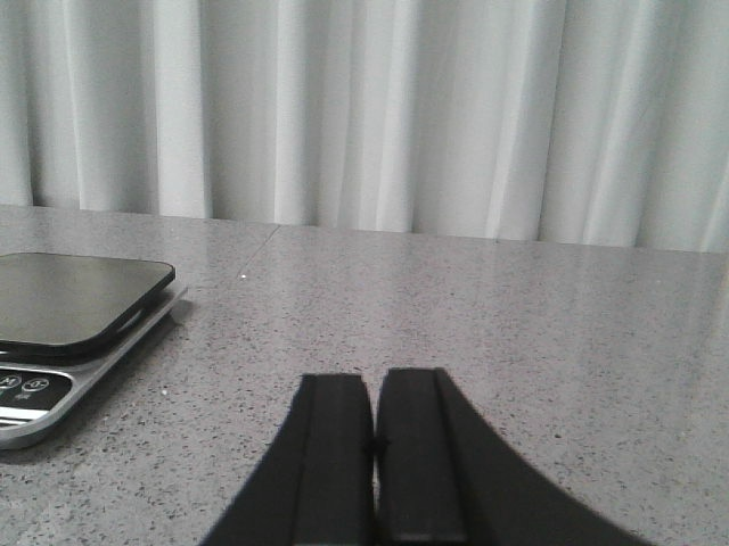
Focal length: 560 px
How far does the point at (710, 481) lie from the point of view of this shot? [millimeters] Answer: 290mm from the camera.
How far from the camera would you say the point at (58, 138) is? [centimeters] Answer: Somewhere near 73.1cm.
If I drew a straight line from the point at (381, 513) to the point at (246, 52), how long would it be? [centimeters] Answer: ~68.9cm
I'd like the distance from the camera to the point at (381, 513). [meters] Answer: 0.074m or so.
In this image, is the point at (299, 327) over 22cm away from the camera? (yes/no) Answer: yes
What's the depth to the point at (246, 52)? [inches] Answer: Somewhere near 27.0in.
